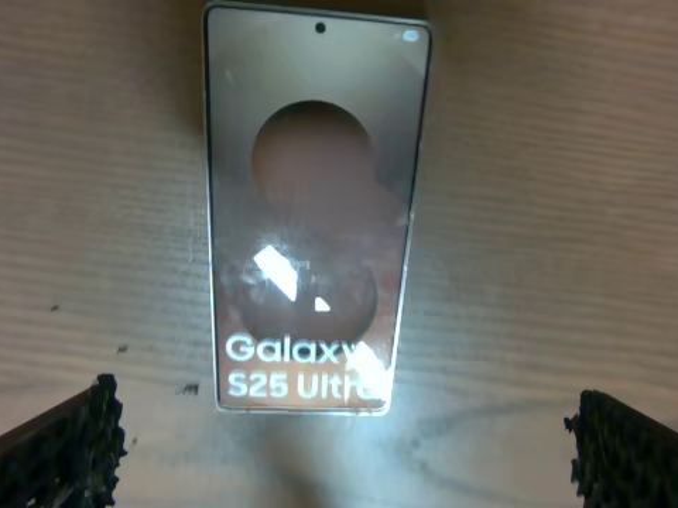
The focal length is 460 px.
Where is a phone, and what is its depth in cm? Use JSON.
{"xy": [317, 72], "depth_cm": 15.5}
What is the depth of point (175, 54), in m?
0.158
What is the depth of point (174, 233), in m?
0.181
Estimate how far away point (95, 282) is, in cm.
18.5
